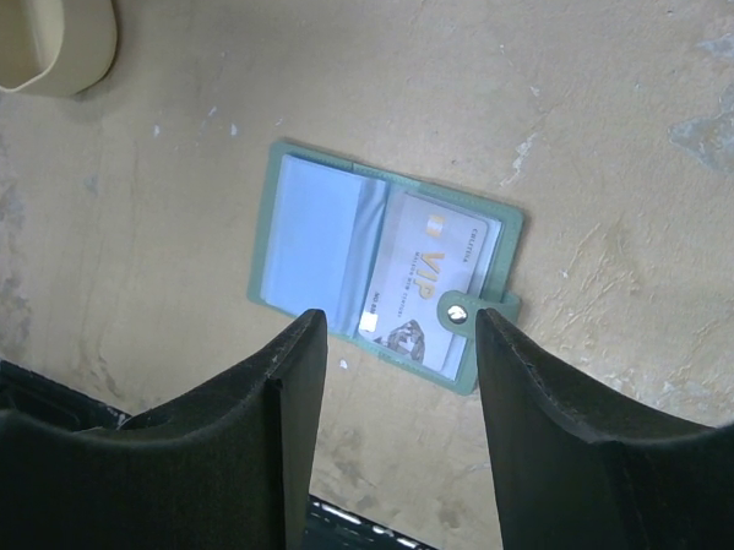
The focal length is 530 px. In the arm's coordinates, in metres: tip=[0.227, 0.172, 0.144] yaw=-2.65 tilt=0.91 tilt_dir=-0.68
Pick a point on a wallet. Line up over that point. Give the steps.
Wallet: at (386, 249)
Spot straight below the gripper: (521, 274)
Offset right in the image ~ -0.074 m
Offset up in the image ~ 0.011 m
Image right, in the arm's axes = (cos(yaw), sin(yaw)) = (cos(-2.65), sin(-2.65)) = (-0.882, -0.472)
Image up, in the arm's axes = (-sin(yaw), cos(yaw)) = (0.472, -0.882)
Move = offset right * image right + offset up * image up = -0.074 * (-0.882, -0.472) + 0.011 * (0.472, -0.882) = (0.070, 0.025) m
New position = tip + move = (0.227, 0.172) + (0.070, 0.025) = (0.297, 0.197) m
Distance to move = sqrt(0.070**2 + 0.025**2) = 0.074 m
Lined up already (within 0.02 m)? 0.074 >= 0.02, so no
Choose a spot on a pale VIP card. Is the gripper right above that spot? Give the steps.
Pale VIP card: at (433, 238)
Spot straight below the gripper: (521, 274)
Offset right in the image ~ -0.046 m
Offset up in the image ~ 0.018 m
Image right, in the arm's axes = (cos(yaw), sin(yaw)) = (cos(-2.65), sin(-2.65)) = (-0.882, -0.472)
Image up, in the arm's axes = (-sin(yaw), cos(yaw)) = (0.472, -0.882)
Move = offset right * image right + offset up * image up = -0.046 * (-0.882, -0.472) + 0.018 * (0.472, -0.882) = (0.049, 0.006) m
New position = tip + move = (0.227, 0.172) + (0.049, 0.006) = (0.276, 0.178) m
Distance to move = sqrt(0.049**2 + 0.006**2) = 0.049 m
Lined up (within 0.02 m)? 0.049 >= 0.02, so no
